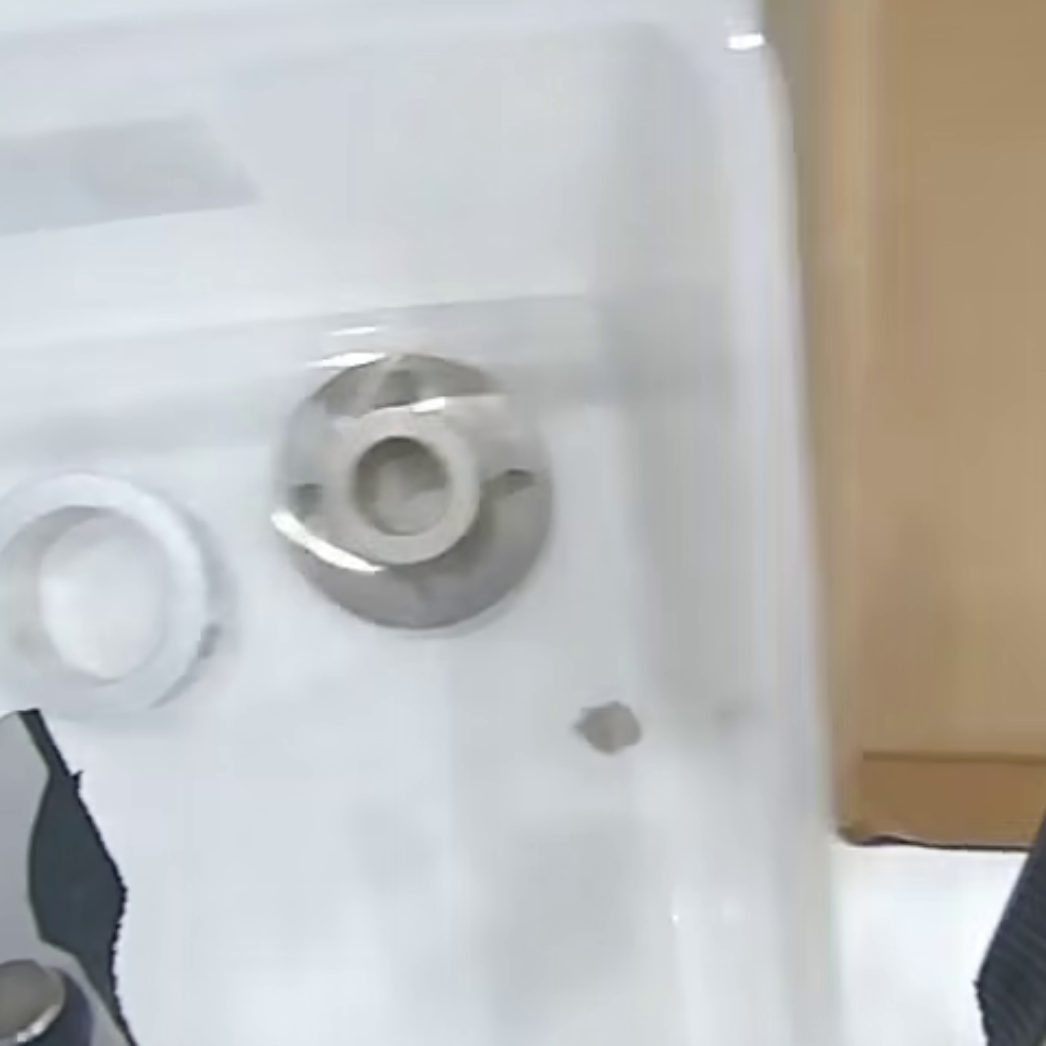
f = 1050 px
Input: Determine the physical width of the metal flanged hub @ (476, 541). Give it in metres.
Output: A grasp on the metal flanged hub @ (476, 541) requires a jaw opening of about 0.059 metres.
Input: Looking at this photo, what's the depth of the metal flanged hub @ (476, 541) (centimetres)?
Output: Looking through the camera, the metal flanged hub @ (476, 541) is about 22.7 centimetres away.
